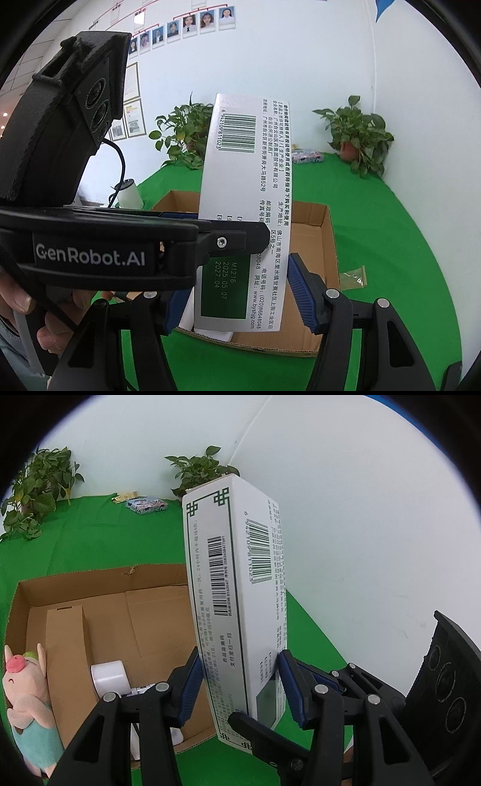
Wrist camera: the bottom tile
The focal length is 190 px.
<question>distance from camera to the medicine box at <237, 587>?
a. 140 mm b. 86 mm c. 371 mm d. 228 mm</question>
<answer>b.</answer>
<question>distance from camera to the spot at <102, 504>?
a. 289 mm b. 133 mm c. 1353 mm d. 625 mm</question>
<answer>d.</answer>
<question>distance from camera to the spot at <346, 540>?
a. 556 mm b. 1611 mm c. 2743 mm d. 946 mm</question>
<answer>a.</answer>
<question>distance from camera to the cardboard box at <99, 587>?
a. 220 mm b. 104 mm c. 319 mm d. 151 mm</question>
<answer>c.</answer>
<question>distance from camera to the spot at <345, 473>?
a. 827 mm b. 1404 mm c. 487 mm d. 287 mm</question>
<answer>c.</answer>
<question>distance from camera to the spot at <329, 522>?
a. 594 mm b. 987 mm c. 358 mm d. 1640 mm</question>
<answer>a.</answer>
